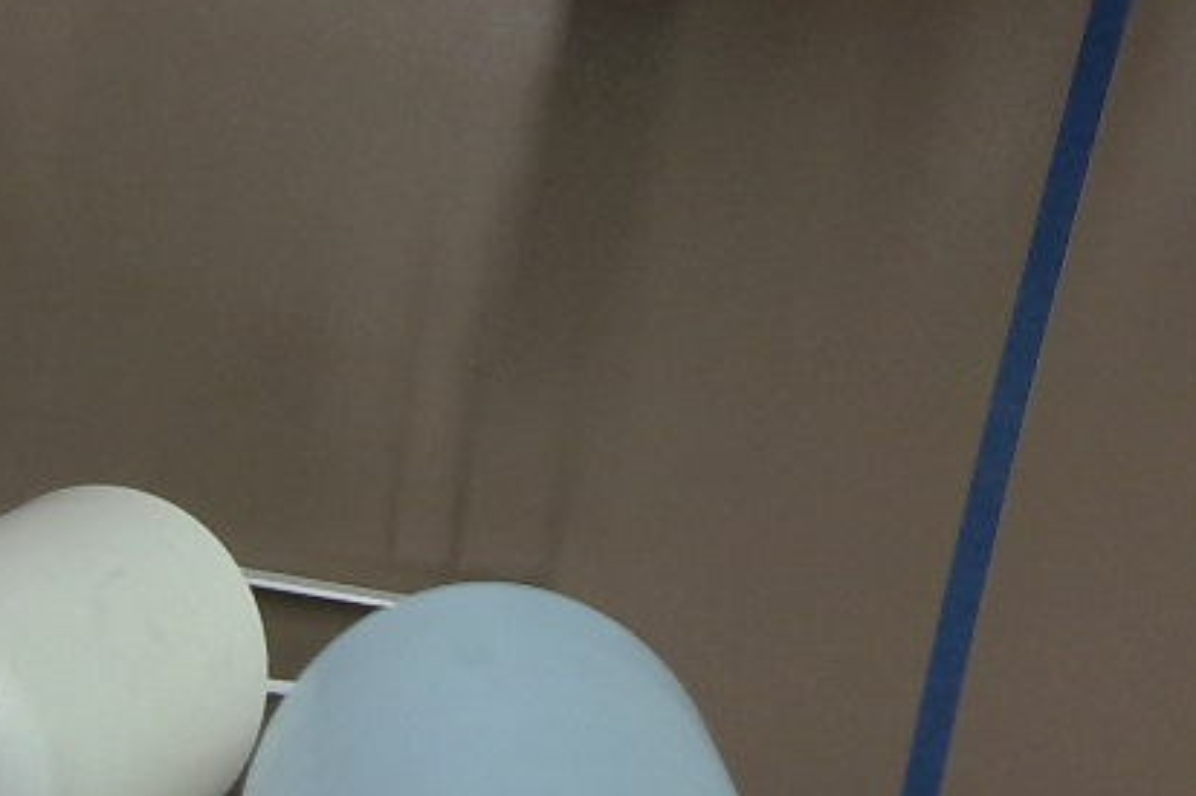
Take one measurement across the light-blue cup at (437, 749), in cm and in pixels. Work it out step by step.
Actual span ≈ 5.9 cm
Edge pixels: (262, 749), (713, 749)
Apparent span = 713 − 262 = 451 px
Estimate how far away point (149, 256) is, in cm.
37.6
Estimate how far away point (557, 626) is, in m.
0.18
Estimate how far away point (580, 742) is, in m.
0.15
